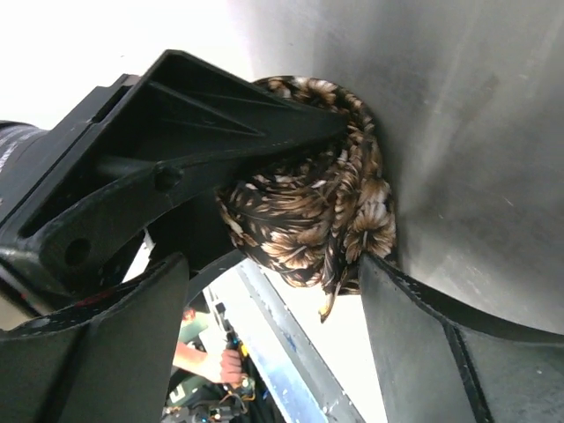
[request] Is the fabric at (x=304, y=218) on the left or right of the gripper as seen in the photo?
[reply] right
